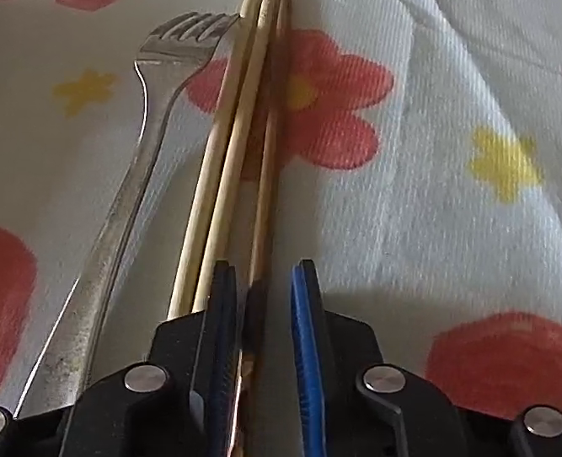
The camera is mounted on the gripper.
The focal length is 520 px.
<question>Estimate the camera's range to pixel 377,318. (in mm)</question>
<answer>129 mm</answer>
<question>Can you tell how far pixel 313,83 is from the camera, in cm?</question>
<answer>17 cm</answer>
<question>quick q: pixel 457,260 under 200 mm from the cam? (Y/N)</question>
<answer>Y</answer>
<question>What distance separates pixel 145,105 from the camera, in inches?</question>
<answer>7 in</answer>
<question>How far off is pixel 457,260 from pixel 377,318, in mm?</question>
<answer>28 mm</answer>
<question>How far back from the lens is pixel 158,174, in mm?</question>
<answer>155 mm</answer>
